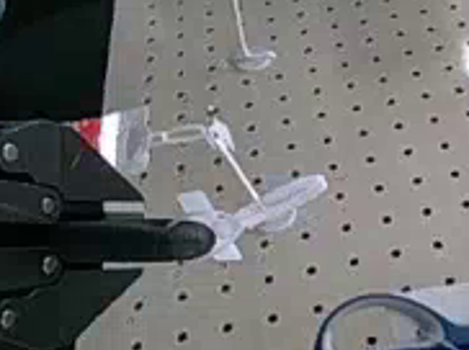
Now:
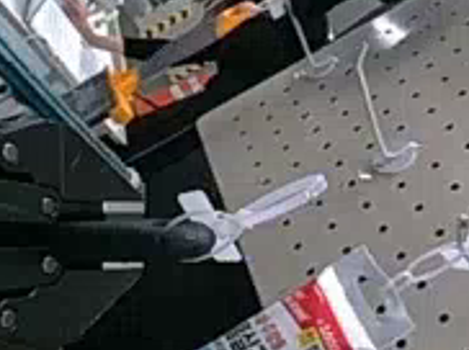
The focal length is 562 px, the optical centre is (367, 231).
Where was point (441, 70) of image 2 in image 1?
[331, 1]
